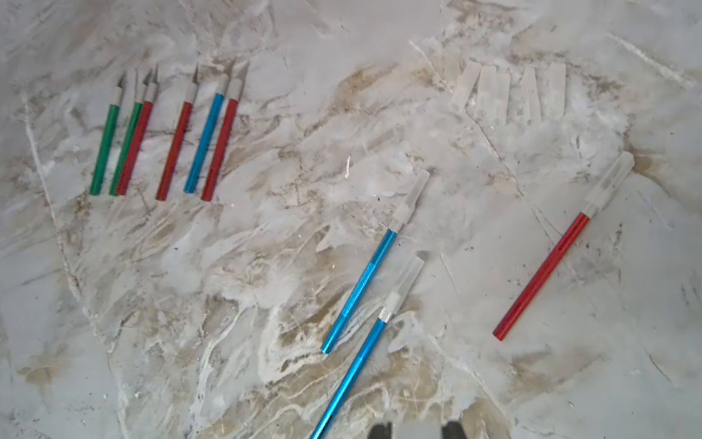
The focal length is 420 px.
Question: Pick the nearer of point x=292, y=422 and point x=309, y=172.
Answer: Point x=292, y=422

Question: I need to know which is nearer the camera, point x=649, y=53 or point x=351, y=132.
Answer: Point x=649, y=53

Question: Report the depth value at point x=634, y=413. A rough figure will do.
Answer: 221 millimetres

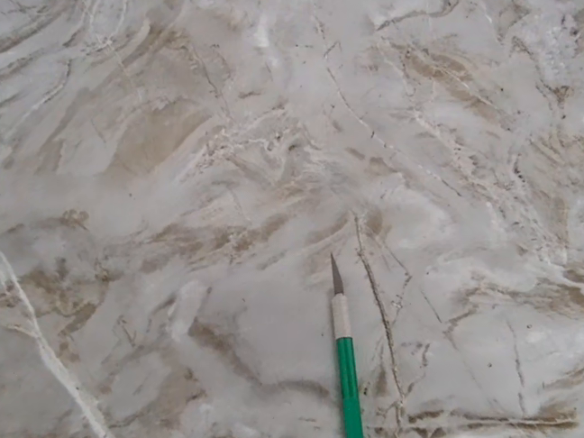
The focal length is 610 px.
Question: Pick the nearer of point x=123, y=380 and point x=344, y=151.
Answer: Point x=123, y=380

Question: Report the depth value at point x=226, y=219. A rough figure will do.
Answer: 308 millimetres

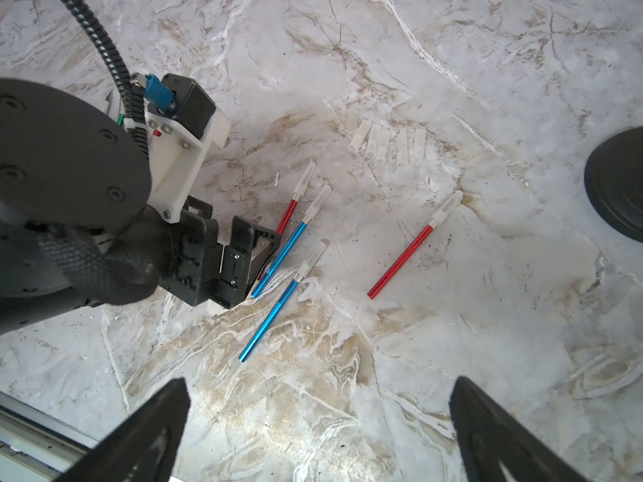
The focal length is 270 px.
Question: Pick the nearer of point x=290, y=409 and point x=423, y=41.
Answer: Point x=290, y=409

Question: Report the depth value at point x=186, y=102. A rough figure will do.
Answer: 188 millimetres

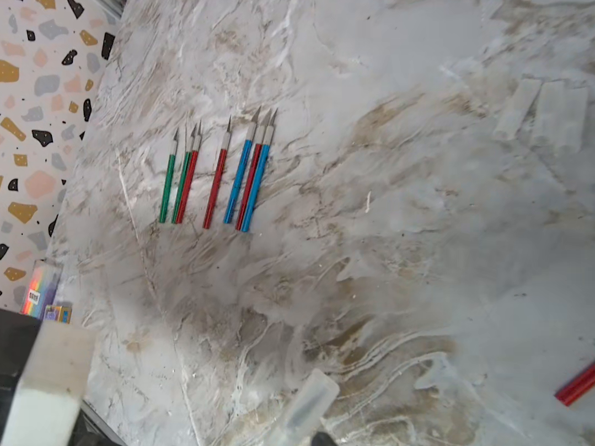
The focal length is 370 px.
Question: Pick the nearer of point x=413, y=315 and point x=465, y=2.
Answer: Point x=413, y=315

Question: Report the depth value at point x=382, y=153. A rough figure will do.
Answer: 352 millimetres

